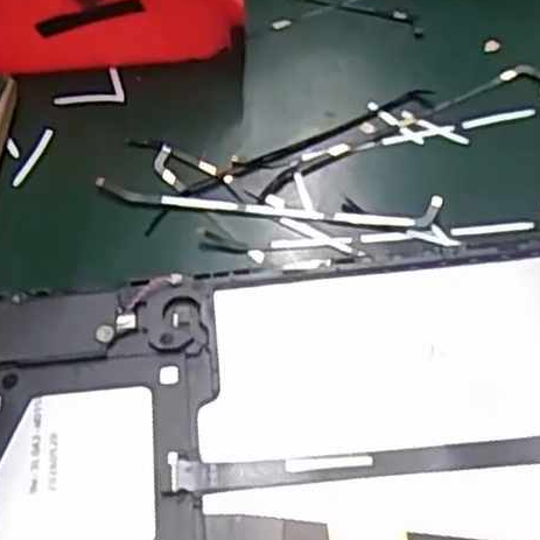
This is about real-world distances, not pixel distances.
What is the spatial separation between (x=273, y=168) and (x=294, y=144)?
0.016m

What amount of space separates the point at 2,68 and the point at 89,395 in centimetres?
22.7

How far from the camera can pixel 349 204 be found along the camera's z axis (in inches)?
13.59

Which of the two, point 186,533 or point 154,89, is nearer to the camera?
point 186,533

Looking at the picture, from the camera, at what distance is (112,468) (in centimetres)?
21.1

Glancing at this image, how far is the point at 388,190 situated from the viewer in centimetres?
34.9

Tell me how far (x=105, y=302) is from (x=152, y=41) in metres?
0.186

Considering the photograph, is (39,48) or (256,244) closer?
(256,244)

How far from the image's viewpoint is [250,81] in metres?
0.388

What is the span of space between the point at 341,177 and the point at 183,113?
0.082 m

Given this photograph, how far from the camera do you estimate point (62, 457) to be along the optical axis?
214 mm

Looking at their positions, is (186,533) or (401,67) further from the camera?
(401,67)

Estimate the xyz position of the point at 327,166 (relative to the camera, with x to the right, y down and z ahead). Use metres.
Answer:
(0.024, -0.045, 0.357)

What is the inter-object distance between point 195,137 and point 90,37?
2.72 inches

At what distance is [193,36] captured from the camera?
0.375m

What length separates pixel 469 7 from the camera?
41.7 cm

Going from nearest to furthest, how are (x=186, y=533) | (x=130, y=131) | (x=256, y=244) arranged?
(x=186, y=533)
(x=256, y=244)
(x=130, y=131)

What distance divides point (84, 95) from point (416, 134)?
0.156 metres

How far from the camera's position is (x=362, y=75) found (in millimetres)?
382

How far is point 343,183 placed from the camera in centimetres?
35.2

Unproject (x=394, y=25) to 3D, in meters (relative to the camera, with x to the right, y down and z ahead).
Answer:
(0.061, -0.119, 0.402)

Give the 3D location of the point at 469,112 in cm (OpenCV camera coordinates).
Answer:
(8.7, -6.9, 36.7)

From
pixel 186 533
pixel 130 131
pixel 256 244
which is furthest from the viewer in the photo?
pixel 130 131
